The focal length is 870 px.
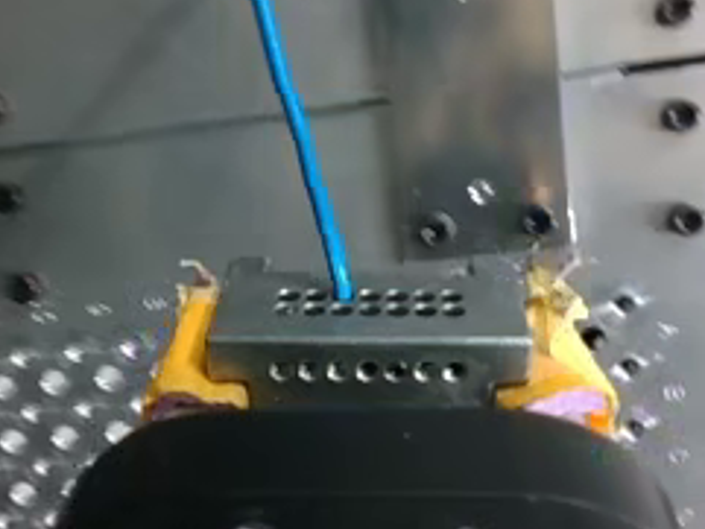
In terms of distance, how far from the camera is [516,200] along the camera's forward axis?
0.26m

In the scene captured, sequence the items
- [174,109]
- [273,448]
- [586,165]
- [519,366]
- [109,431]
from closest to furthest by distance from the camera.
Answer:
[273,448]
[519,366]
[586,165]
[174,109]
[109,431]

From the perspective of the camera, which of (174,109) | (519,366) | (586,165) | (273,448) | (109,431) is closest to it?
(273,448)

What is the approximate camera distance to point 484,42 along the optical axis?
0.26 m

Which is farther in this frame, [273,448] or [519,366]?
[519,366]

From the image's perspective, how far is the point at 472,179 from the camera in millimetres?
263

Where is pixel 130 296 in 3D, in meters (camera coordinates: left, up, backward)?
(0.074, -0.011, -0.295)

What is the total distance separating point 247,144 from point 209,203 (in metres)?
0.02

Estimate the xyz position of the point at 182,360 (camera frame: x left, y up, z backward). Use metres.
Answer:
(0.024, -0.014, -0.123)

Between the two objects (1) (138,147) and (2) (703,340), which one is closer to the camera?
(2) (703,340)

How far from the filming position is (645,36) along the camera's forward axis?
25.1 centimetres

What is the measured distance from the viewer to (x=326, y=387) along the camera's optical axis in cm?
12.0

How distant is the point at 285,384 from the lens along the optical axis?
120mm

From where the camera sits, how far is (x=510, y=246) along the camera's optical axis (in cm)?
26.5

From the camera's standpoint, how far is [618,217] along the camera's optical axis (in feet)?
0.86

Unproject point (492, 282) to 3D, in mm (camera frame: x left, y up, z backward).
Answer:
(-21, -3, -129)

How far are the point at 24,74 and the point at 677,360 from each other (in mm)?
225

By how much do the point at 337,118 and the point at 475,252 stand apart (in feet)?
0.20

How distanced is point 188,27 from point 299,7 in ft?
0.12

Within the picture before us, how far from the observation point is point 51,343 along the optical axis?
0.994ft

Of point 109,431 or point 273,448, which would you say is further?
point 109,431

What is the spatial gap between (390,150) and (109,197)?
0.09m
